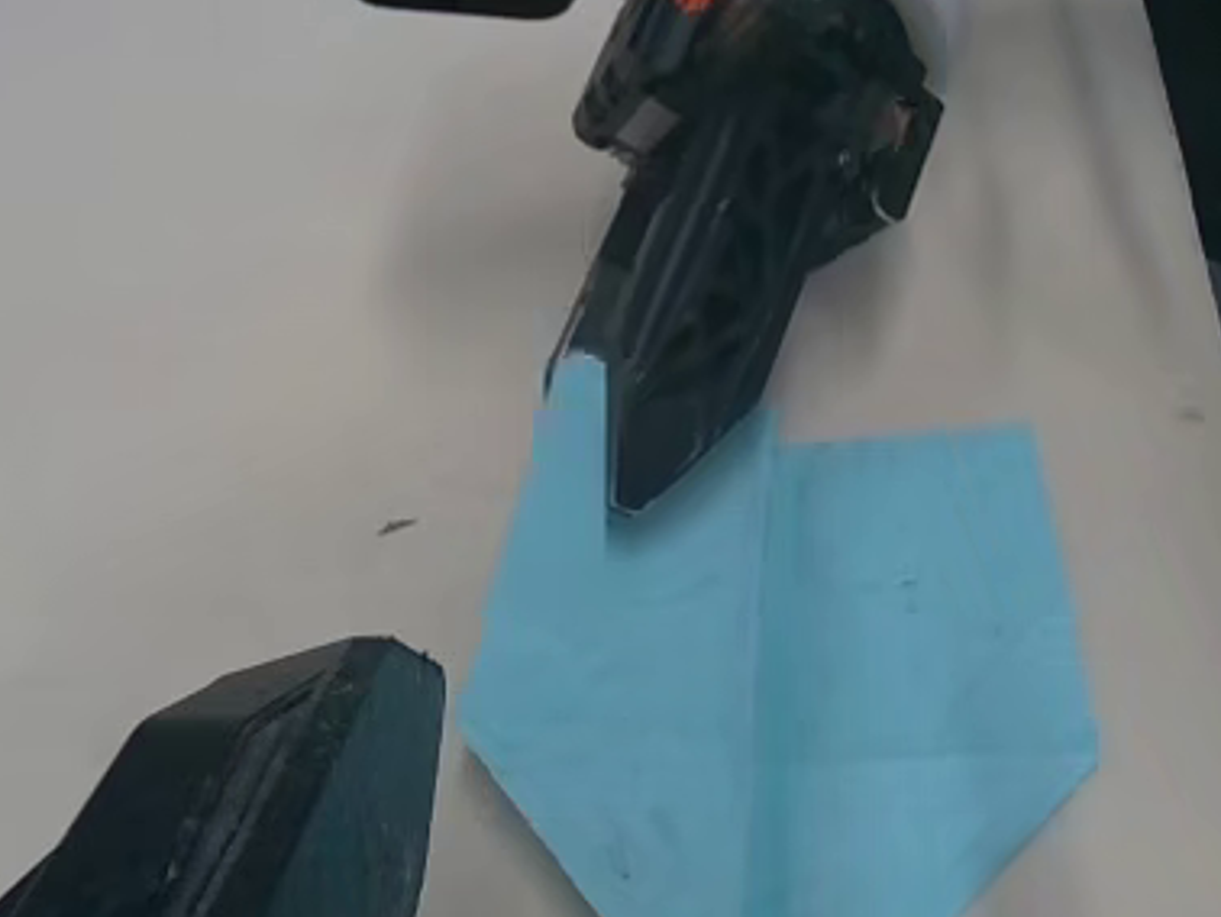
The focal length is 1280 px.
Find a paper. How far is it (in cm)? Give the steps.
Pixel: (780, 708)
Edges: (533, 825), (1082, 688)
Size in pixels = √((1082 − 533)² + (825 − 688)²) = 566 px
Real size ≈ 9.2 cm
Depth = focal length × real size ÷ size in pixels = 1280 × 9.2 ÷ 566 = 20.8 cm
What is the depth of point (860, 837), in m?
0.198
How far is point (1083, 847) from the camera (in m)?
0.195
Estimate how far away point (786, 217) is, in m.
0.223
